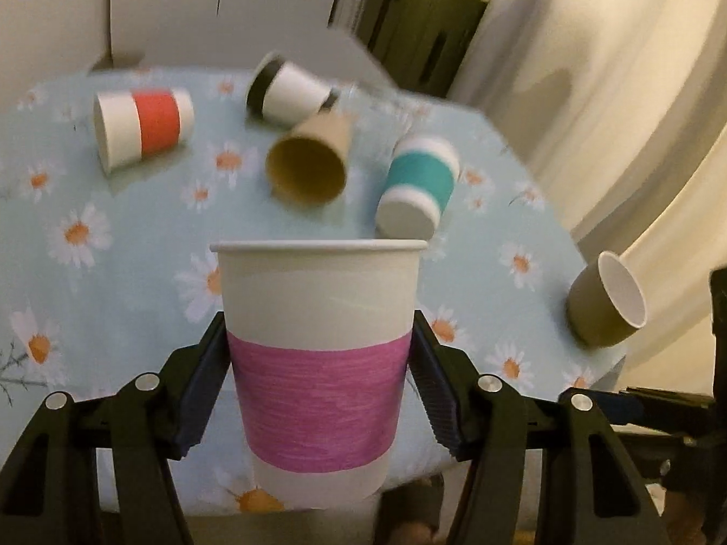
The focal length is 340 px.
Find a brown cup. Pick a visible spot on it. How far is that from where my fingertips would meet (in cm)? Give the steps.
Where the fingertips would meet: pixel (321, 322), depth ≈ 13.1 cm
Brown cup: pixel (306, 165), depth ≈ 29.0 cm
Ahead = object depth - fingertip depth = 29.0 - 13.1 = 15.9 cm
Right of the fingertips ≈ -1.4 cm
Down from the fingertips ≈ -9.5 cm
Total distance = √(ahead² + right² + down²) = √(15.9² + (-1.4)² + (-9.5)²) = 18.6 cm
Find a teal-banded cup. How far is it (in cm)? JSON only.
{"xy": [423, 173], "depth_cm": 27.7}
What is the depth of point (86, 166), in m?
0.27
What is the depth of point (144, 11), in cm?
104.8
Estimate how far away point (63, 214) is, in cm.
22.8
